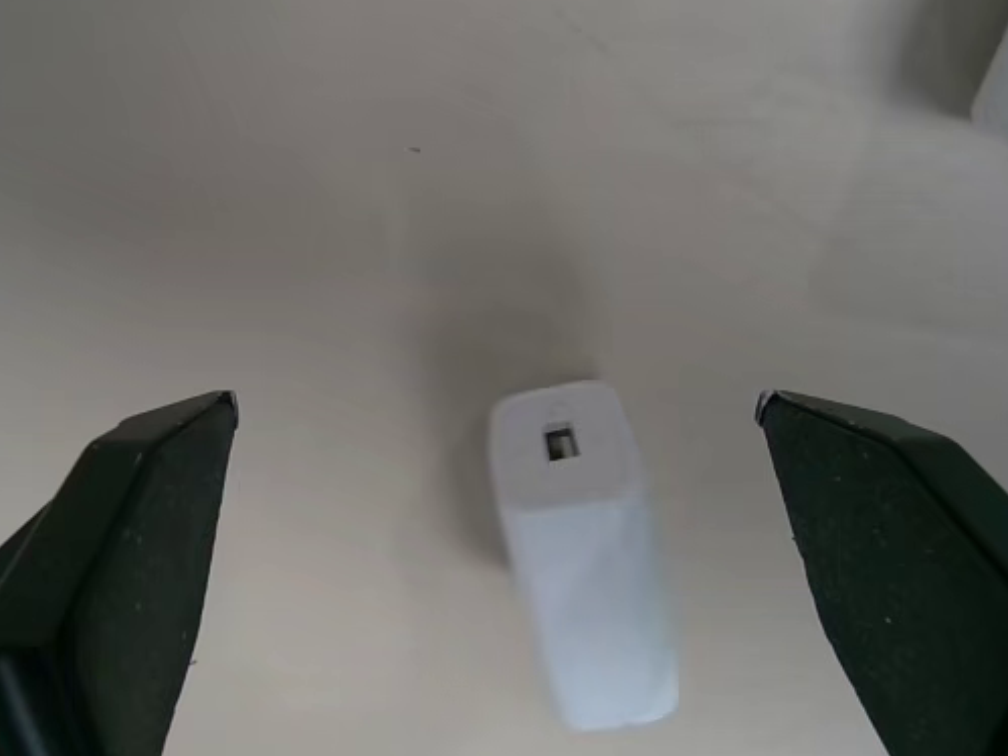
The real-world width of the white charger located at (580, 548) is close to 0.8 in.
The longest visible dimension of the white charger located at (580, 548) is 2.3 in.
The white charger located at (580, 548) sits 4.7 in from the camera.
